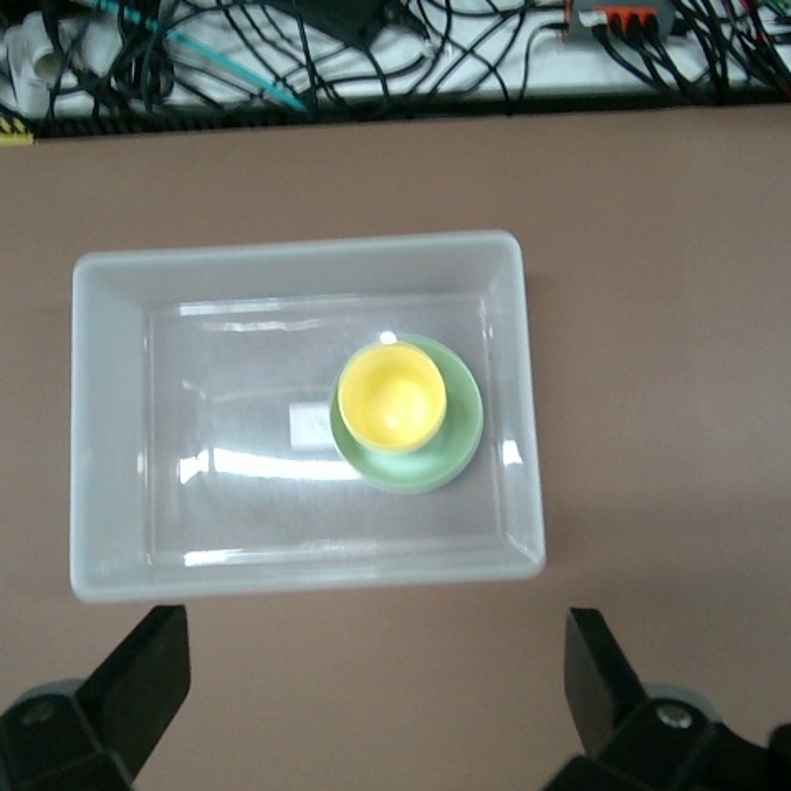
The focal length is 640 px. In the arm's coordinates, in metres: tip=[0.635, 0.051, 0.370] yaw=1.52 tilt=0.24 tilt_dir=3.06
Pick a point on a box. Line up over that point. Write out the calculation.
Box: pixel (298, 571)
Going straight down, the gripper lands at: (404, 549)
Error right in the image ≈ -0.078 m
Error up in the image ≈ -0.011 m
Image right, in the arm's axes = (cos(yaw), sin(yaw)) = (cos(1.52), sin(1.52)) = (0.051, 0.999)
Image up, in the arm's axes = (-sin(yaw), cos(yaw)) = (-0.999, 0.051)
Move = error right × image right + error up × image up = -0.078 × (0.051, 0.999) + (-0.011) × (-0.999, 0.051) = (0.007, -0.078) m
Goal = tip + move = (0.635, 0.051) + (0.007, -0.078) = (0.642, -0.027) m
Distance to move = √(0.007² + (-0.078)²) = 0.078 m
Lined up before moving (within 0.02 m)? 0.078 ≥ 0.02, so no
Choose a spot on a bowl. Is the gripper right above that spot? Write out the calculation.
Bowl: pixel (454, 449)
Going straight down, the gripper lands at: (404, 549)
Error right in the image ≈ 0.040 m
Error up in the image ≈ 0.078 m
Image right, in the arm's axes = (cos(yaw), sin(yaw)) = (cos(1.52), sin(1.52)) = (0.051, 0.999)
Image up, in the arm's axes = (-sin(yaw), cos(yaw)) = (-0.999, 0.051)
Move = error right × image right + error up × image up = 0.040 × (0.051, 0.999) + 0.078 × (-0.999, 0.051) = (-0.076, 0.044) m
Goal = tip + move = (0.635, 0.051) + (-0.076, 0.044) = (0.559, 0.095) m
Distance to move = √((-0.076)² + 0.044²) = 0.088 m
Lined up (within 0.02 m)? 0.088 ≥ 0.02, so no
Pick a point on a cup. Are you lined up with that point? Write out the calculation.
Cup: pixel (388, 396)
Going straight down, the gripper lands at: (404, 549)
Error right in the image ≈ -0.008 m
Error up in the image ≈ 0.111 m
Image right, in the arm's axes = (cos(yaw), sin(yaw)) = (cos(1.52), sin(1.52)) = (0.051, 0.999)
Image up, in the arm's axes = (-sin(yaw), cos(yaw)) = (-0.999, 0.051)
Move = error right × image right + error up × image up = -0.008 × (0.051, 0.999) + 0.111 × (-0.999, 0.051) = (-0.111, -0.002) m
Goal = tip + move = (0.635, 0.051) + (-0.111, -0.002) = (0.524, 0.049) m
Distance to move = √((-0.111)² + (-0.002)²) = 0.111 m
Lined up (within 0.02 m)? 0.111 ≥ 0.02, so no
